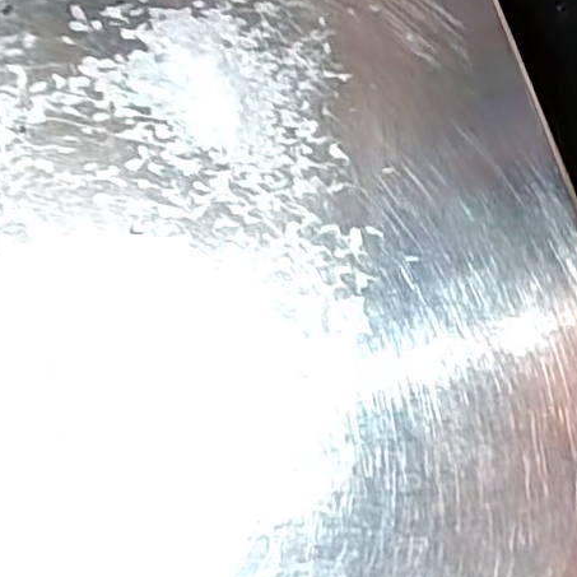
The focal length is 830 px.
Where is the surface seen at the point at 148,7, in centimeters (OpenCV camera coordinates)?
(-4.0, -8.2, 24.8)

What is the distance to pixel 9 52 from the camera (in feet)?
0.809

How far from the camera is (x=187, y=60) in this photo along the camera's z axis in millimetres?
241

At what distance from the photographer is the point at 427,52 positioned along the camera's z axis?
0.776 ft

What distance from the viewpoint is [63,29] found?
248 millimetres

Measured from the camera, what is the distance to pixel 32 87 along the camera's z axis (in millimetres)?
243

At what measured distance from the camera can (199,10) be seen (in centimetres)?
24.6

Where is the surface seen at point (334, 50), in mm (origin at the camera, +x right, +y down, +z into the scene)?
(14, -69, 238)

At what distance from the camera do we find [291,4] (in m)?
0.245

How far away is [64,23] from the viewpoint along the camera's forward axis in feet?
0.817

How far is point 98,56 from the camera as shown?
245mm

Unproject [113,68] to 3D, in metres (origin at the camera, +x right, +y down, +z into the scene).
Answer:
(-0.048, -0.063, 0.243)

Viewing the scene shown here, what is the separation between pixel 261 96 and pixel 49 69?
61 mm
